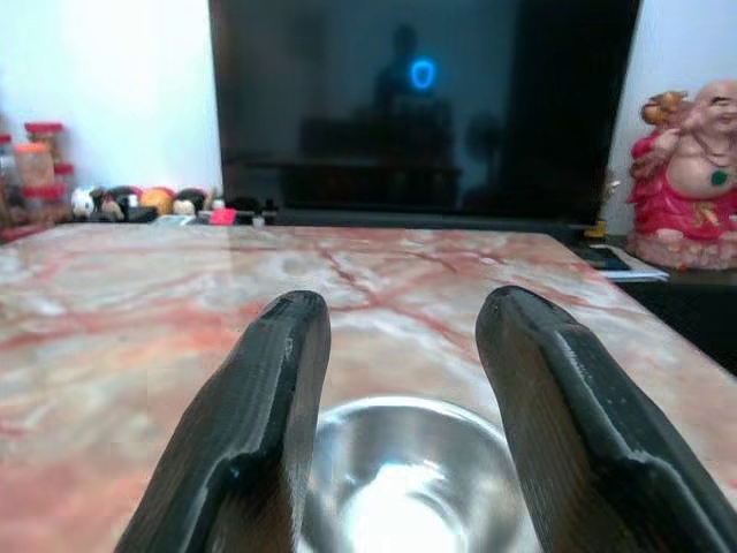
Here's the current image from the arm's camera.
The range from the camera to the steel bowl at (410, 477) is 26.3 centimetres.
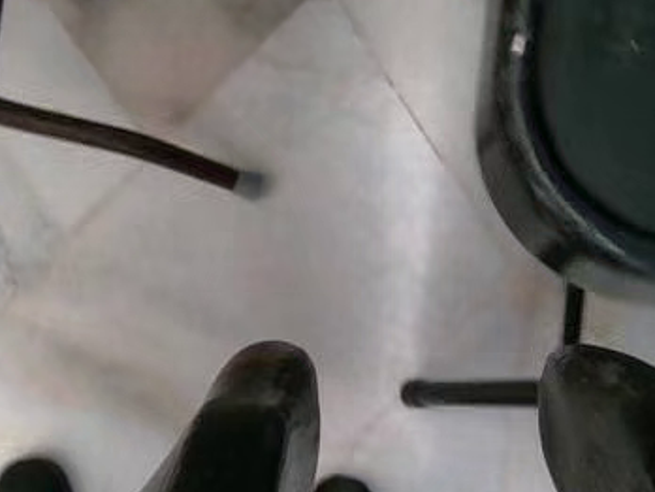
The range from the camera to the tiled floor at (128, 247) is 70.1 centimetres.
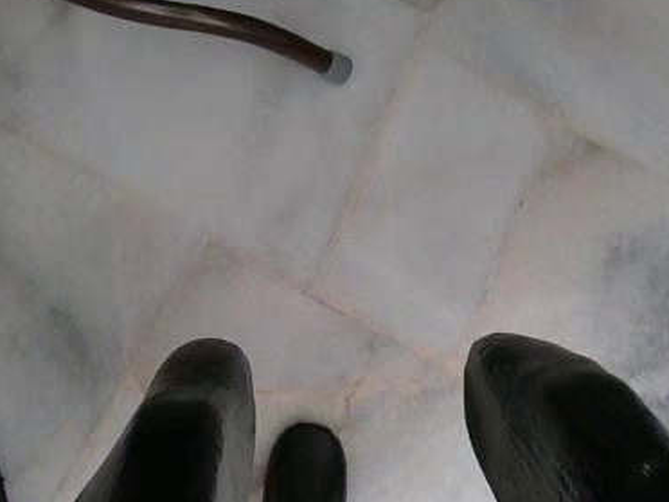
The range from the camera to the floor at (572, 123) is 70.2 centimetres.
